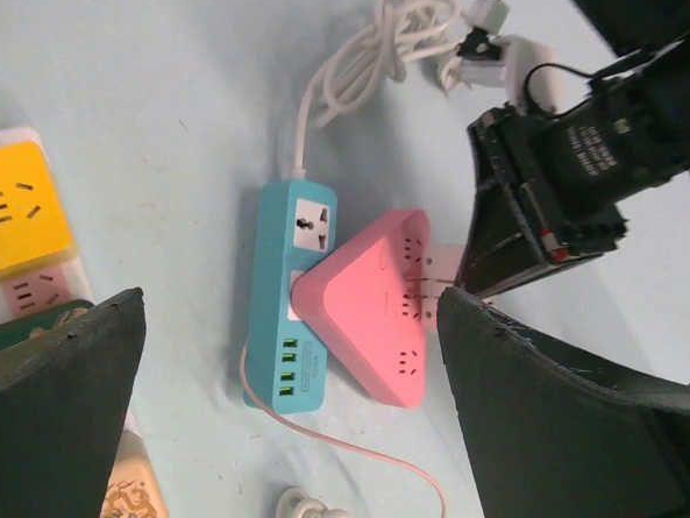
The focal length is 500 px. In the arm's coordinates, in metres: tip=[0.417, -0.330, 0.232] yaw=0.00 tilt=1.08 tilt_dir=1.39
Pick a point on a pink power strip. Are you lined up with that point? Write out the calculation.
Pink power strip: pixel (357, 296)
Going straight down, the gripper lands at: (191, 320)
Offset right in the picture ≈ 0.101 m
Offset up in the picture ≈ 0.015 m
Picture right, in the arm's axes = (cos(yaw), sin(yaw)) = (cos(0.00), sin(0.00)) = (1.000, 0.000)
Picture up, in the arm's axes = (-sin(yaw), cos(yaw)) = (0.000, 1.000)
Move = offset right × picture right + offset up × picture up = 0.101 × (1.000, 0.000) + 0.015 × (0.000, 1.000) = (0.101, 0.015) m
Goal = tip + move = (0.417, -0.330) + (0.101, 0.015) = (0.518, -0.315) m
Distance to move = √(0.101² + 0.015²) = 0.102 m
Lined up (within 0.02 m)? 0.102 ≥ 0.02, so no
